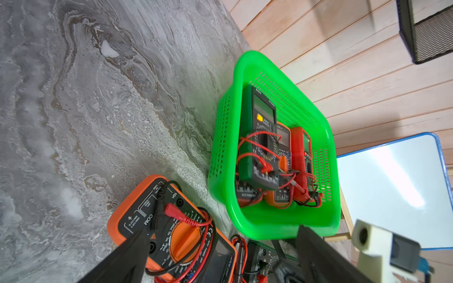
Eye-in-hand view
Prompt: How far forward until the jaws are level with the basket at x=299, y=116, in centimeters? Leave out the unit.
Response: 30.4

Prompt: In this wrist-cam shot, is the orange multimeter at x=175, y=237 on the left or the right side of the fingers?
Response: left

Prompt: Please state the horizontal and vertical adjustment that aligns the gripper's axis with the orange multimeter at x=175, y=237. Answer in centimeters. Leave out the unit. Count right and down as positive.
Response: (-5.4, 8.2)

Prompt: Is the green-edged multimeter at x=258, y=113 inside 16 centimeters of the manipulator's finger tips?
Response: no

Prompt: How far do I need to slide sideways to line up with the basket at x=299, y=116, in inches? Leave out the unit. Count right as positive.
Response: 7.3

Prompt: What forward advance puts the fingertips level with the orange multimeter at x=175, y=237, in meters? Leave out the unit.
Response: 0.054

